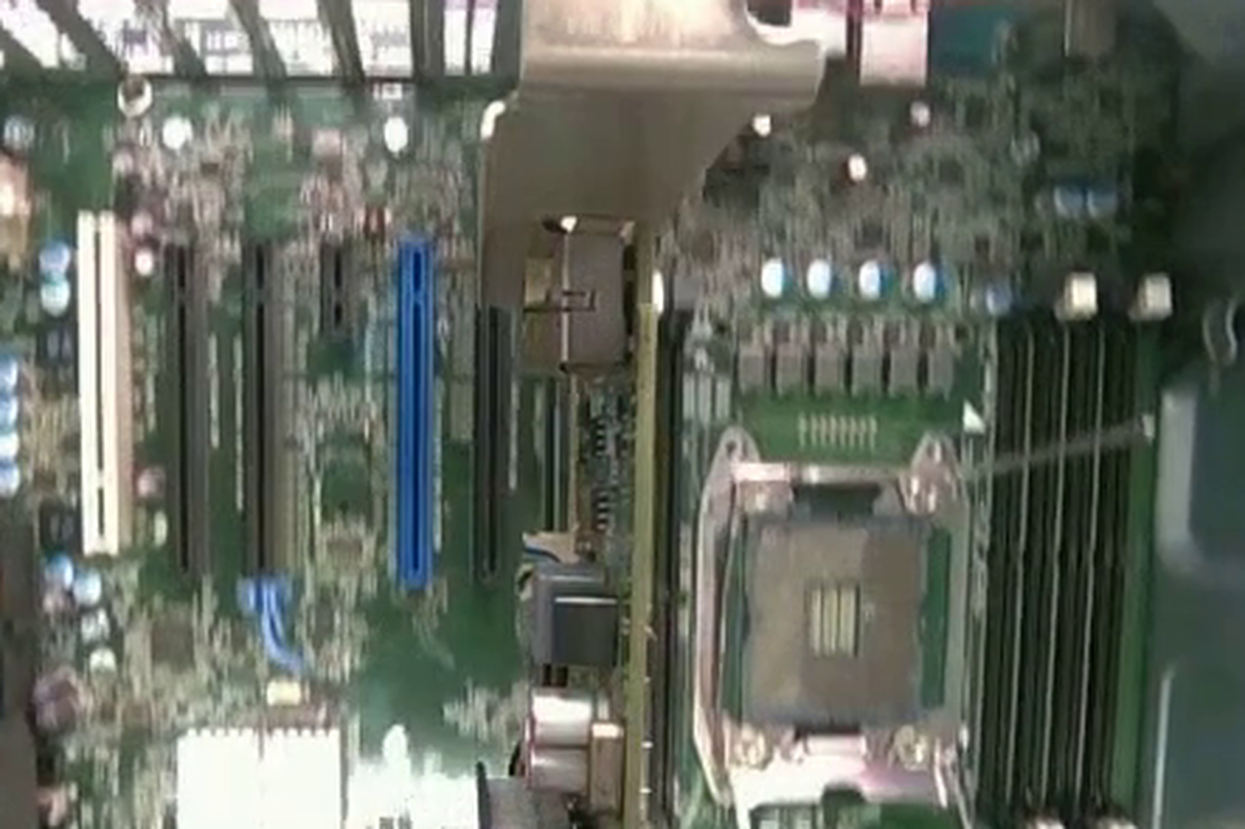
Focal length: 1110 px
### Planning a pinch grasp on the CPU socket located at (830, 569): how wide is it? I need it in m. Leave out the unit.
0.075

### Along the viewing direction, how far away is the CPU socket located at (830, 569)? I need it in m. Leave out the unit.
0.304

